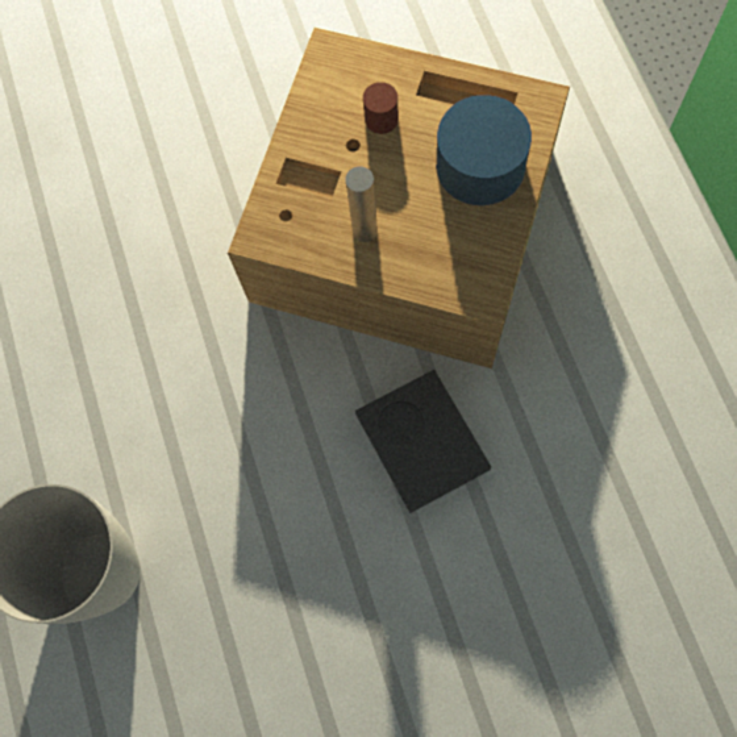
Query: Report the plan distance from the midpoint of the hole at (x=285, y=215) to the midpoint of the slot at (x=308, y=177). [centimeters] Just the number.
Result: 2.6
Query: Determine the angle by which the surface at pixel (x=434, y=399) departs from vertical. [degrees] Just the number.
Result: 90
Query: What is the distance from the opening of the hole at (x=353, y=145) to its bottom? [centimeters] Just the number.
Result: 1.1
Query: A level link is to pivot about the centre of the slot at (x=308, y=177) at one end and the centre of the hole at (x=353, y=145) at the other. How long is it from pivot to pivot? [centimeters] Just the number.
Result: 3.2
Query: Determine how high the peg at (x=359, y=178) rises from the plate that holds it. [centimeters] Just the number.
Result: 5.7
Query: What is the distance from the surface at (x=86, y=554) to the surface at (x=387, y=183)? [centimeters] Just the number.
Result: 27.2
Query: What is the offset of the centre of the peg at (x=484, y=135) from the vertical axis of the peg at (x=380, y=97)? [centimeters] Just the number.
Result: 6.4
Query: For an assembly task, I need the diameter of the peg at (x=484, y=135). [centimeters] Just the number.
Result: 5.0
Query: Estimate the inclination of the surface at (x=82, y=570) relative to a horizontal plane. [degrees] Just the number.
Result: 0
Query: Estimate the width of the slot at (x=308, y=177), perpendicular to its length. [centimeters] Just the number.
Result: 1.8
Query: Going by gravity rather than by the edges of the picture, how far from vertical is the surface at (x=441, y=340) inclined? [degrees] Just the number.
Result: 0
